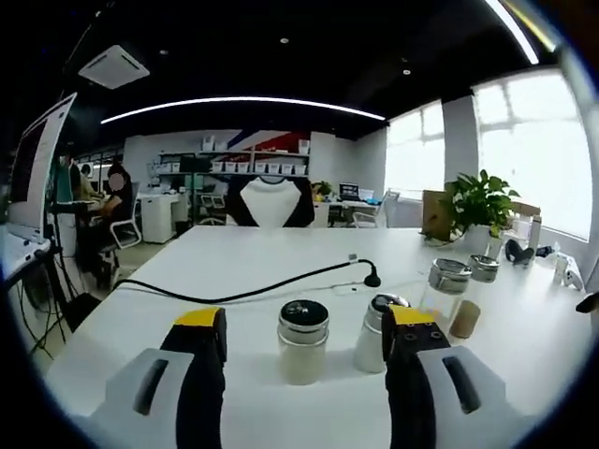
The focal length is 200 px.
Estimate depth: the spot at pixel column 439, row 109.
224.8 cm

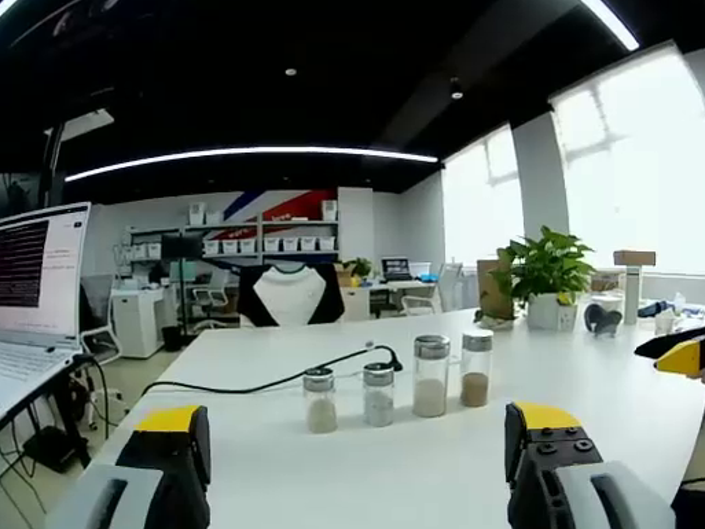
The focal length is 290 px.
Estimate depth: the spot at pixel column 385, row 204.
568.6 cm

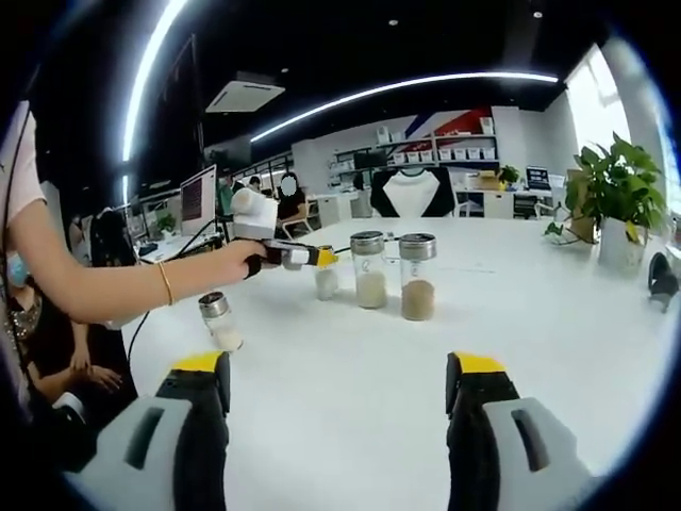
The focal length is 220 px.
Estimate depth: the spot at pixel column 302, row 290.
48.1 cm

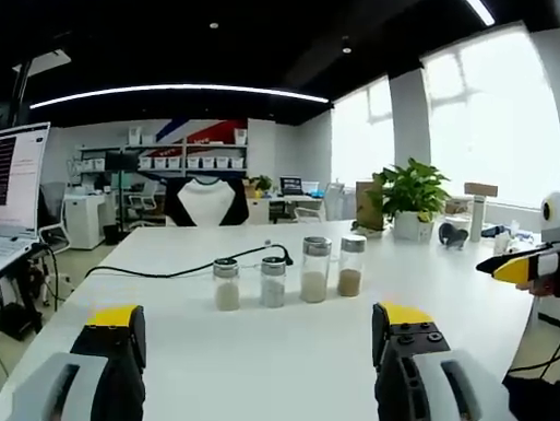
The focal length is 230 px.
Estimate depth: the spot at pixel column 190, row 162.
470.7 cm

